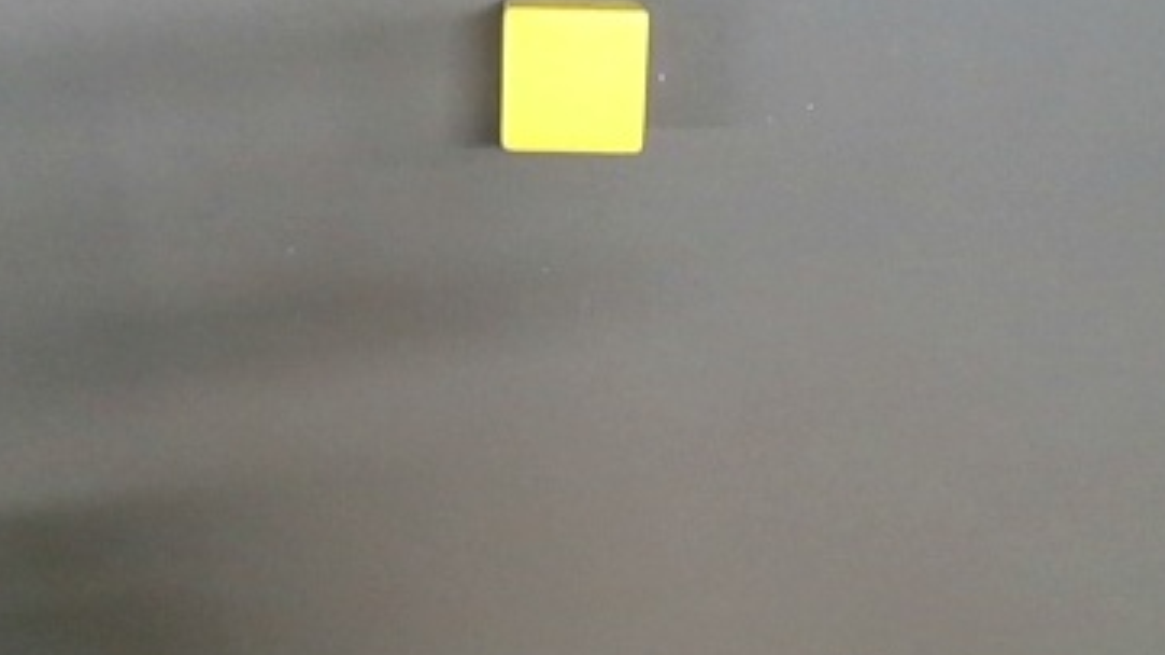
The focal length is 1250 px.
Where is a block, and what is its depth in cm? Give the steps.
Location: (572, 46)
Endpoints: (505, 72), (647, 78)
Size in pixels = sqrt((647 - 505)**2 + (78 - 72)**2) = 142 px
Actual size ~ 4.9 cm
Distance = focal length * actual size / size in pixels = 1250 * 4.9 / 142 = 43.1 cm
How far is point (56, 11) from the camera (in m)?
0.471
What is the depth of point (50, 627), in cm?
54.1
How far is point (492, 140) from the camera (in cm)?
48.7
